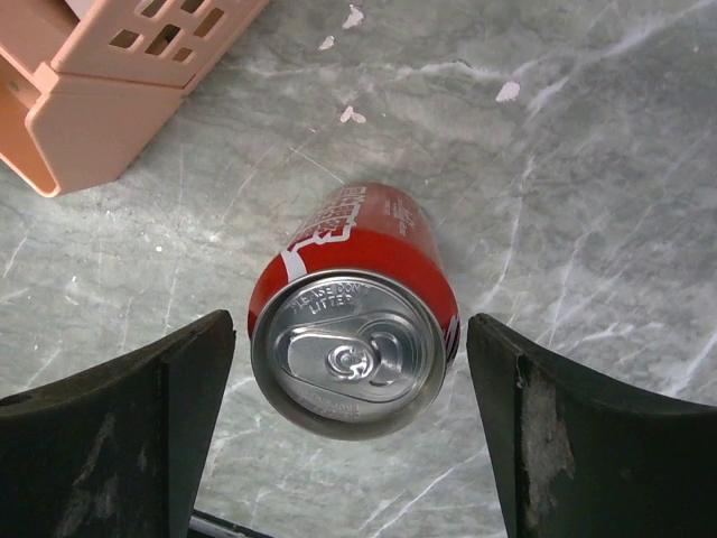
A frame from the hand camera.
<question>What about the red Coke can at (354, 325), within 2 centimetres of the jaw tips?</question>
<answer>No.</answer>
